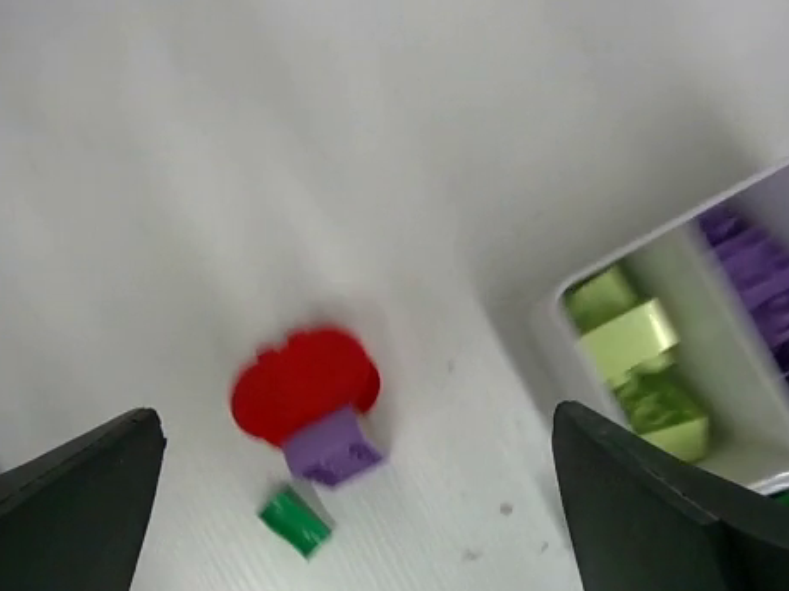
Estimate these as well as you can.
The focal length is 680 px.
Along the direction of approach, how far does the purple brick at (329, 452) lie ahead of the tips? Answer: 5.4 cm
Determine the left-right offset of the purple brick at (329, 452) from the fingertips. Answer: 1.4 cm left
